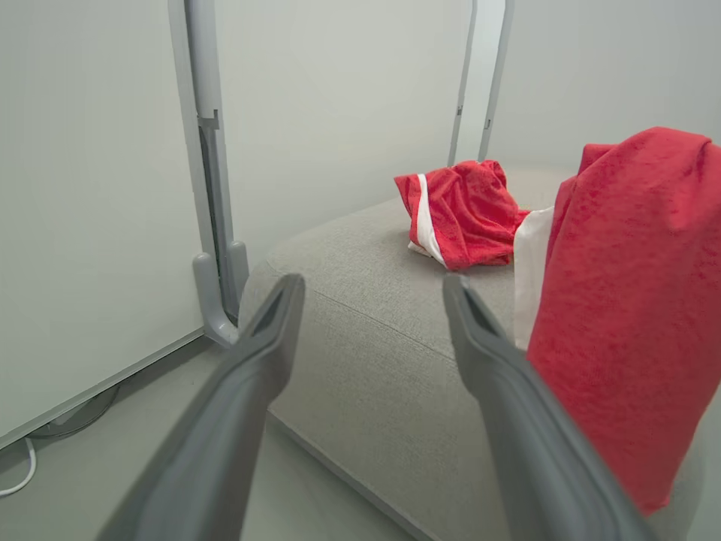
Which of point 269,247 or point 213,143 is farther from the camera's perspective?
point 269,247

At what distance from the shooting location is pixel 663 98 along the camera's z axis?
969 mm

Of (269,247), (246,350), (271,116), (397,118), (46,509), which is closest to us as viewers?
(246,350)

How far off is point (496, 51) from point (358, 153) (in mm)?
689

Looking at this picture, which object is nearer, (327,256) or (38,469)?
(327,256)

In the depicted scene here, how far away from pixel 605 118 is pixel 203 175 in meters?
1.172

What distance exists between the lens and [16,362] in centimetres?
54.5

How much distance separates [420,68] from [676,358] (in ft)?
3.772

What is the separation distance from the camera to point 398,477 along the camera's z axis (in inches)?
16.03

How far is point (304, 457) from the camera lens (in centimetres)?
62.9

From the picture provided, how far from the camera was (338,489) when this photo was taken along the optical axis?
1.910 ft

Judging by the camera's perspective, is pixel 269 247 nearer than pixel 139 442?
No

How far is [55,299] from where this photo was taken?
0.560m

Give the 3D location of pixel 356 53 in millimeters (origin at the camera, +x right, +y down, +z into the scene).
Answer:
(-9, -534, 887)

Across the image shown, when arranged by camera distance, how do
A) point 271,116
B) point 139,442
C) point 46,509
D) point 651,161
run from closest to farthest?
point 651,161 < point 46,509 < point 139,442 < point 271,116

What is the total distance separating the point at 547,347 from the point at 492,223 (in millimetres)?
213

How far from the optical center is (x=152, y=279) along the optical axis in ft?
2.219

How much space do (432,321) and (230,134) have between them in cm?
54.9

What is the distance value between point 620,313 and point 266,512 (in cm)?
55.6

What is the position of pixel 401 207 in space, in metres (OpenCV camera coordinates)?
(0.074, -0.113, 0.652)

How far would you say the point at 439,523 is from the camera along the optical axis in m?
0.388

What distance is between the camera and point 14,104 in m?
0.451

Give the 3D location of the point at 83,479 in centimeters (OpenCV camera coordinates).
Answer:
(-42.6, 32.3, 58.7)
